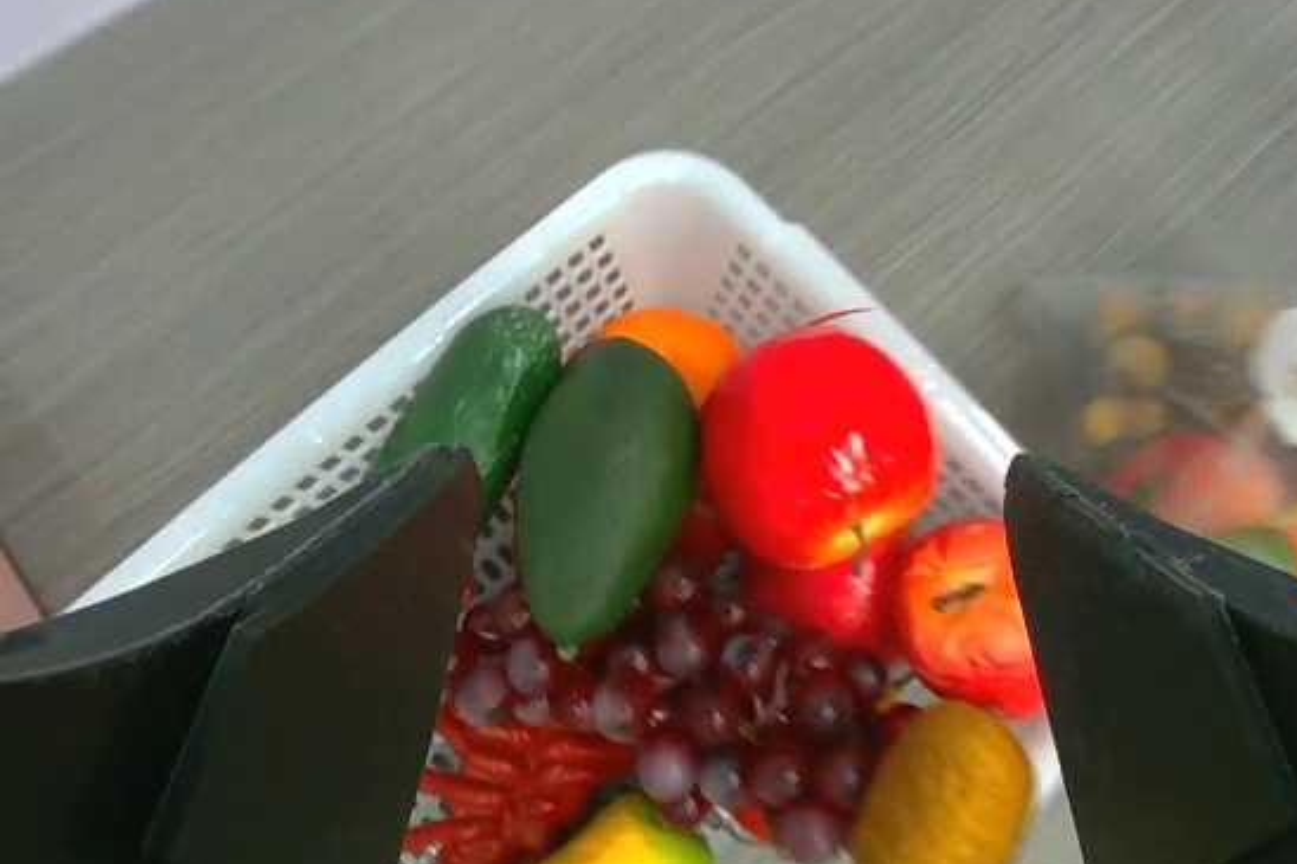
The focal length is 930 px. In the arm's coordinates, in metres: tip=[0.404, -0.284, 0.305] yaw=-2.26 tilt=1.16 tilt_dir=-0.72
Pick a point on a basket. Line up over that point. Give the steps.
Basket: at (666, 230)
Spot straight below the gripper: (708, 554)
Offset right in the image ≈ -0.018 m
Offset up in the image ≈ 0.127 m
Image right, in the arm's axes = (cos(yaw), sin(yaw)) = (cos(-2.26), sin(-2.26)) = (-0.636, -0.772)
Image up, in the arm's axes = (-sin(yaw), cos(yaw)) = (0.772, -0.636)
Move = offset right × image right + offset up × image up = -0.018 × (-0.636, -0.772) + 0.127 × (0.772, -0.636) = (0.109, -0.067) m
New position = tip + move = (0.404, -0.284) + (0.109, -0.067) = (0.513, -0.351) m
Length of the move = √(0.109² + (-0.067)²) = 0.128 m
Lined up to begin with (within 0.02 m)? 0.128 ≥ 0.02, so no
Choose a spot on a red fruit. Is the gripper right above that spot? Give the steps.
Red fruit: at (817, 448)
Spot straight below the gripper: (708, 554)
Offset right in the image ≈ 0.032 m
Offset up in the image ≈ 0.027 m
Image right, in the arm's axes = (cos(yaw), sin(yaw)) = (cos(-2.26), sin(-2.26)) = (-0.636, -0.772)
Image up, in the arm's axes = (-sin(yaw), cos(yaw)) = (0.772, -0.636)
Move = offset right × image right + offset up × image up = 0.032 × (-0.636, -0.772) + 0.027 × (0.772, -0.636) = (0.000, -0.042) m
New position = tip + move = (0.404, -0.284) + (0.000, -0.042) = (0.404, -0.326) m
Length of the move = √(0.000² + (-0.042)²) = 0.042 m
Lined up (within 0.02 m)? 0.042 ≥ 0.02, so no
